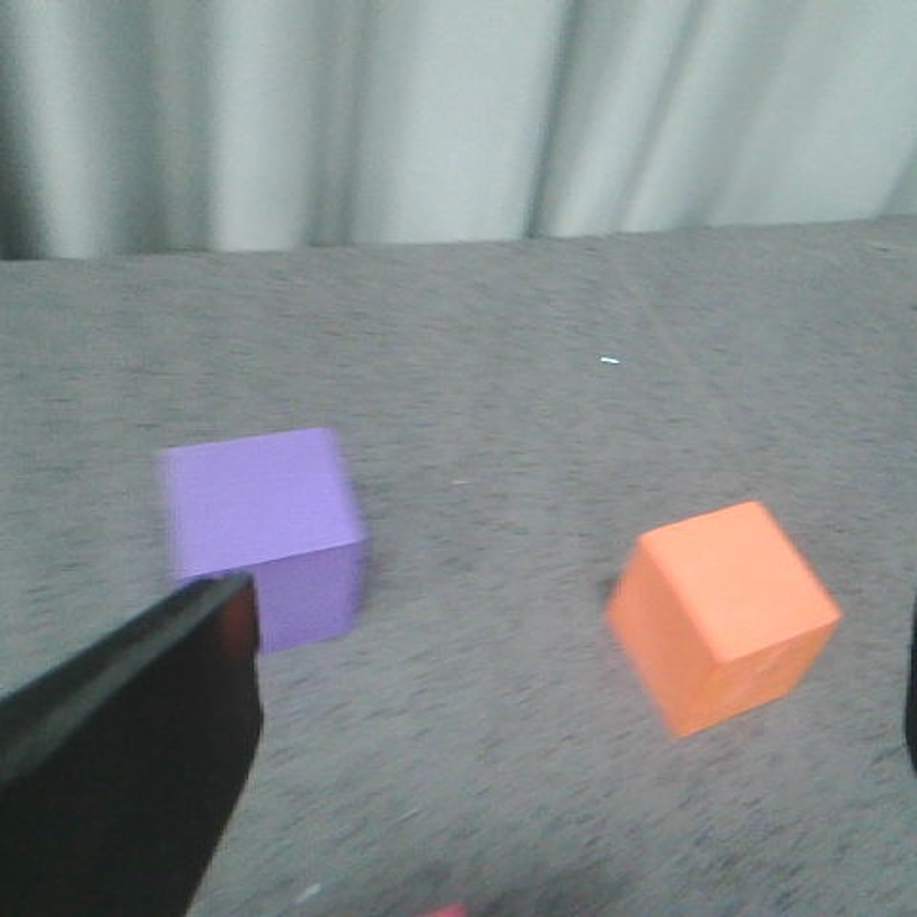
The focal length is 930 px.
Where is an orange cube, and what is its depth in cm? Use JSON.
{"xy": [719, 612], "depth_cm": 35.3}
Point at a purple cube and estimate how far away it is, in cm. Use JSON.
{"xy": [266, 530], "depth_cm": 33.7}
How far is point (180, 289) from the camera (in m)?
0.51
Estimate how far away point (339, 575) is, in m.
0.35
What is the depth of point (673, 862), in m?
0.34
